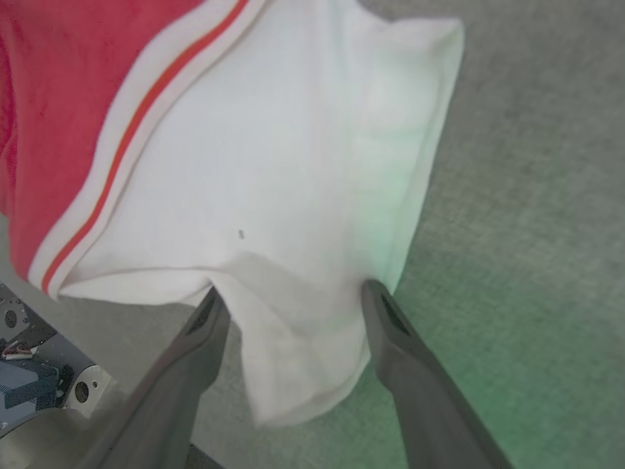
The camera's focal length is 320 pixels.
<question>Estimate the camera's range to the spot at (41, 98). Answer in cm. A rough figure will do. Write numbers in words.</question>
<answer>thirteen centimetres</answer>
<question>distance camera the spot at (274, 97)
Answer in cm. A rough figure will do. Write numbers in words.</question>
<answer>ten centimetres</answer>
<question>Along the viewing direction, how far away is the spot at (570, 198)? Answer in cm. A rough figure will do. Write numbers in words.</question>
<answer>nine centimetres</answer>
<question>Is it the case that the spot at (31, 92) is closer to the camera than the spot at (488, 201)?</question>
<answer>no</answer>
